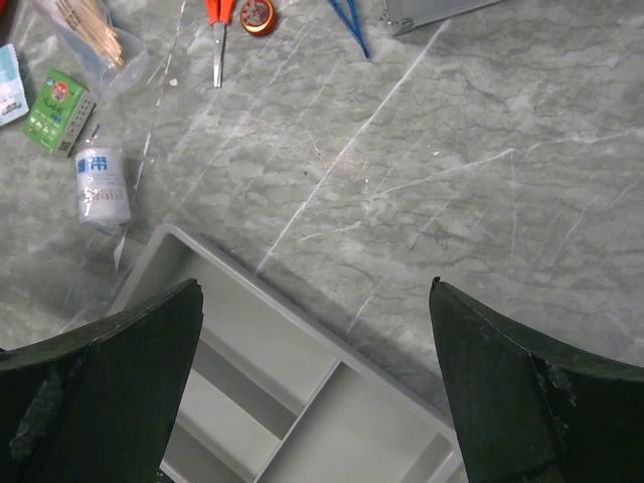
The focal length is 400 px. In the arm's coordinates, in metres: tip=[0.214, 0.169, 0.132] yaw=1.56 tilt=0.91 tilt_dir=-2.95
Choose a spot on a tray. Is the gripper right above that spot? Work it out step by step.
Tray: at (285, 407)
Going straight down, the gripper lands at: (369, 267)
Gap right in the image ≈ -0.059 m
Gap up in the image ≈ -0.099 m
Image right, in the arm's axes = (cos(yaw), sin(yaw)) = (cos(1.56), sin(1.56)) = (0.011, 1.000)
Image up, in the arm's axes = (-sin(yaw), cos(yaw)) = (-1.000, 0.011)
Move = gap right × image right + gap up × image up = -0.059 × (0.011, 1.000) + (-0.099) × (-1.000, 0.011) = (0.098, -0.060) m
Goal = tip + move = (0.214, 0.169) + (0.098, -0.060) = (0.312, 0.109) m
Length of the move = √(0.098² + (-0.060)²) = 0.115 m
Lined up (within 0.02 m)? 0.115 ≥ 0.02, so no
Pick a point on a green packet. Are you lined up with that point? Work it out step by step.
Green packet: at (63, 105)
Going straight down, the gripper lands at: (369, 267)
Gap right in the image ≈ -0.231 m
Gap up in the image ≈ 0.123 m
Image right, in the arm's axes = (cos(yaw), sin(yaw)) = (cos(1.56), sin(1.56)) = (0.011, 1.000)
Image up, in the arm's axes = (-sin(yaw), cos(yaw)) = (-1.000, 0.011)
Move = gap right × image right + gap up × image up = -0.231 × (0.011, 1.000) + 0.123 × (-1.000, 0.011) = (-0.126, -0.230) m
Goal = tip + move = (0.214, 0.169) + (-0.126, -0.230) = (0.088, -0.061) m
Length of the move = √((-0.126)² + (-0.230)²) = 0.262 m
Lined up (within 0.02 m)? 0.262 ≥ 0.02, so no
